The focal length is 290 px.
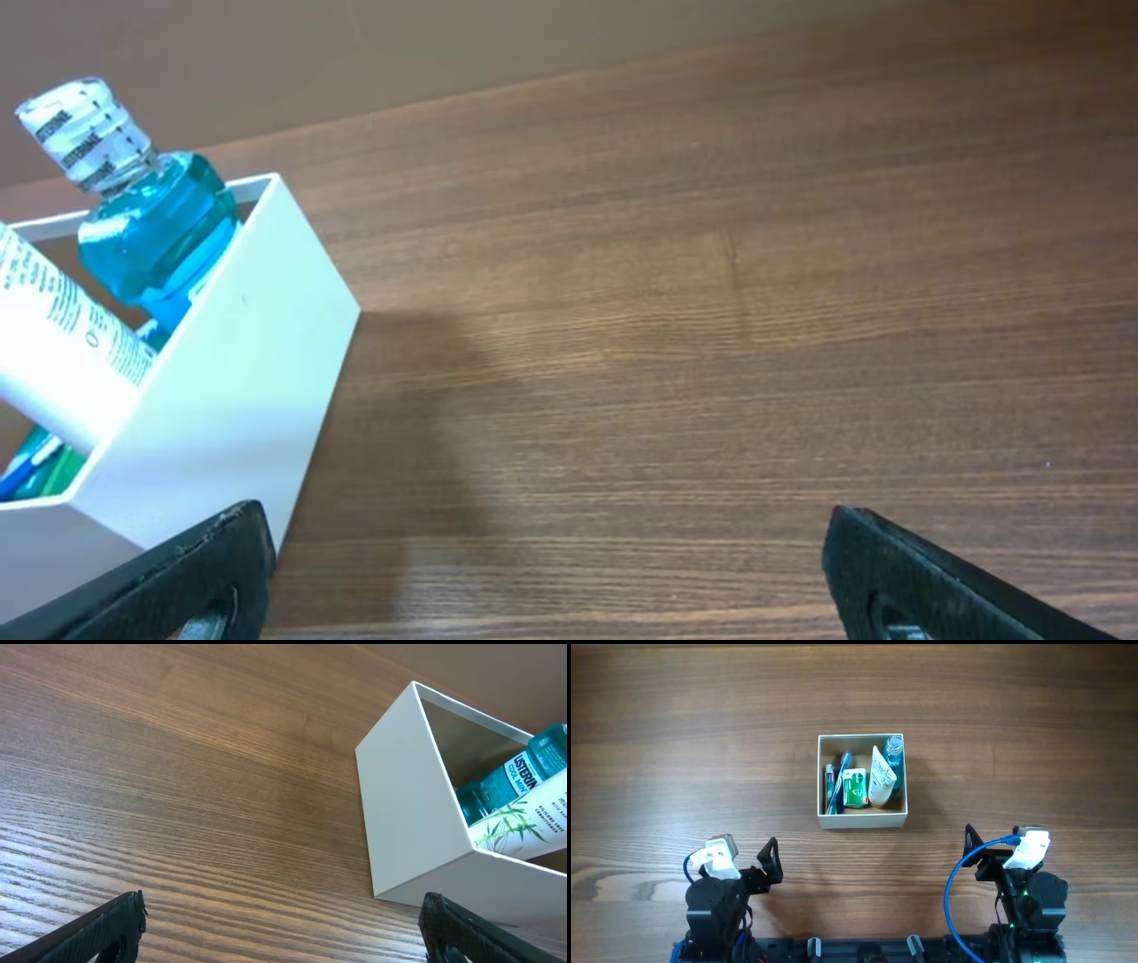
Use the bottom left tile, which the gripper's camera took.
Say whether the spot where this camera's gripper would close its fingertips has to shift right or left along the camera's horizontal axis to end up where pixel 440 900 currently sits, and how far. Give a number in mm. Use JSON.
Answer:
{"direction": "right", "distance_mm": 47}

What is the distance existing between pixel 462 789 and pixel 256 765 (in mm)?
265

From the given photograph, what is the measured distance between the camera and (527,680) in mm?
592

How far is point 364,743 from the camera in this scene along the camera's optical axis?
34.0 centimetres

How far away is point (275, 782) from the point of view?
0.917ft

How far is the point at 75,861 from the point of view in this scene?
0.590ft

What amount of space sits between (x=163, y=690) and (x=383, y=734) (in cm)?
23.1

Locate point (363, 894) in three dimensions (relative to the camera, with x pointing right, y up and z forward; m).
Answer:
(0.068, -0.078, 0.247)

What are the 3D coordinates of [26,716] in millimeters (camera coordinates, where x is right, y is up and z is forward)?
(-200, 68, 221)

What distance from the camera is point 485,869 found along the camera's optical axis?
191mm

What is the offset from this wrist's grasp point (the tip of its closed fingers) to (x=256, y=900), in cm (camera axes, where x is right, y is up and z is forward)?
(-2.0, -3.7, 11.5)

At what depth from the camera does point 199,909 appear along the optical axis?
0.19 m

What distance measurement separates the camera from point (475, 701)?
24.84 inches

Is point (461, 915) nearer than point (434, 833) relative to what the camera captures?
Yes

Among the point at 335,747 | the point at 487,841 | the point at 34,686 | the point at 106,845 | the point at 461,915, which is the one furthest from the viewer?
the point at 335,747

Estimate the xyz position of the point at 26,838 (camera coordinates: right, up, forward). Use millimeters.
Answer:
(-160, -21, 177)

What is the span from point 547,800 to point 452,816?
0.408ft

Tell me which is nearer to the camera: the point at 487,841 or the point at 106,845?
the point at 106,845

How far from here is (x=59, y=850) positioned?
0.18m

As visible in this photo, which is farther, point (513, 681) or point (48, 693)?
point (513, 681)

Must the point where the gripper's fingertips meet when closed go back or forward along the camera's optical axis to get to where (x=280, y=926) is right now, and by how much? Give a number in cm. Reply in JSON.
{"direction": "forward", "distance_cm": 11.1}

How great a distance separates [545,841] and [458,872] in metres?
0.12

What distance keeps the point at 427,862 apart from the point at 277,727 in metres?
0.21

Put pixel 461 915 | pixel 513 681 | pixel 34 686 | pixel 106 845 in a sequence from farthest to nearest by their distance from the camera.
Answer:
pixel 513 681, pixel 34 686, pixel 106 845, pixel 461 915

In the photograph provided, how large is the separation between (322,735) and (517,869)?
9.09 inches

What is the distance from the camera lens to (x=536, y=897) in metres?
0.23

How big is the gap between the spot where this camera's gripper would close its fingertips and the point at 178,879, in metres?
0.13
